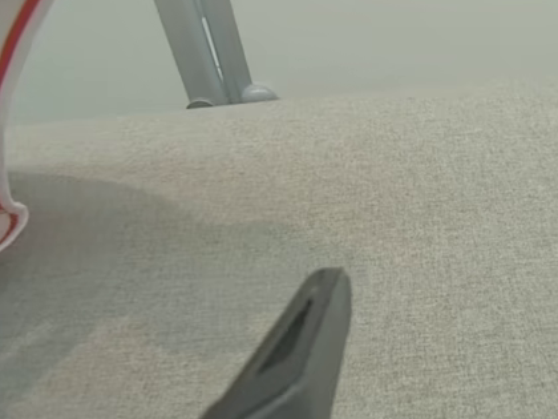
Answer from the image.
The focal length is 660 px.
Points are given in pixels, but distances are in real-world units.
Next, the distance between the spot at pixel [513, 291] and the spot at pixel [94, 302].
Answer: around 6.5 inches
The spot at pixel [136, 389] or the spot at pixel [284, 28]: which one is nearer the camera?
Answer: the spot at pixel [136, 389]
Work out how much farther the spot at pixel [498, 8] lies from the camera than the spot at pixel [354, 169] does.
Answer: around 8.7 inches
